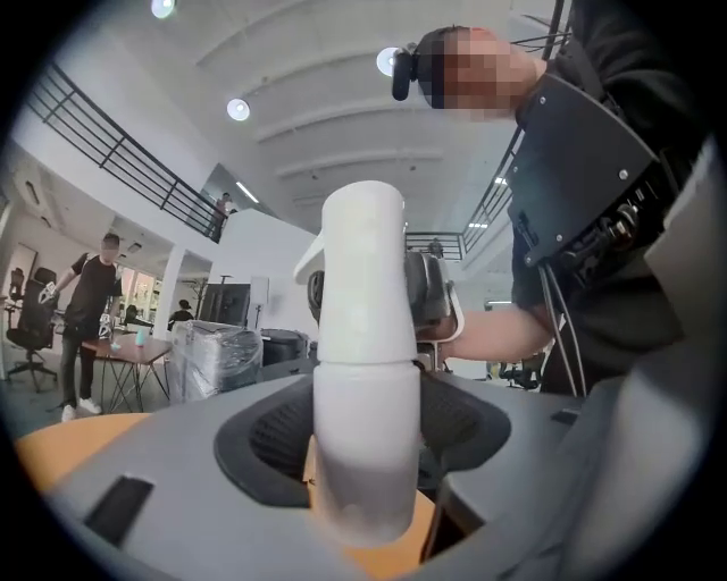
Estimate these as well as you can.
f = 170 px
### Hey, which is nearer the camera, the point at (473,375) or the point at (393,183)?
The point at (473,375)

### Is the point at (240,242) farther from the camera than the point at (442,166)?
No

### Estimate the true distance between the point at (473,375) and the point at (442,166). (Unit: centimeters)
814 cm

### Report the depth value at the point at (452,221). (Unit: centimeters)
799 cm

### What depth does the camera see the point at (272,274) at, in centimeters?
368 cm

